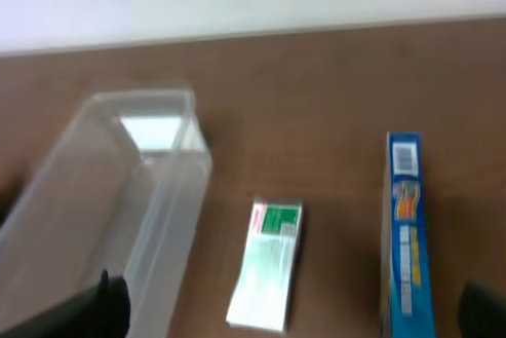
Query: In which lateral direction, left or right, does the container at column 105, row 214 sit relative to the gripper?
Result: Left.
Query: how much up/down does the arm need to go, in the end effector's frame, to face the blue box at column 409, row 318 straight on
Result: Looks like 8.5 cm down.
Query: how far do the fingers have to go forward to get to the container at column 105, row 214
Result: 26.1 cm more.
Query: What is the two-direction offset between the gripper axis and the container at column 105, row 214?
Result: You'd move 21.9 cm to the left and 12.1 cm down.
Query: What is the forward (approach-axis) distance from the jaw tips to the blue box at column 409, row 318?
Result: About 7.5 cm.
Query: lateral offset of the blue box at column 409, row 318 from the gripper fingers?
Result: 6.9 cm to the right.
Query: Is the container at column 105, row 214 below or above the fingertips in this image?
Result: In the image, the container at column 105, row 214 is above the fingertips.
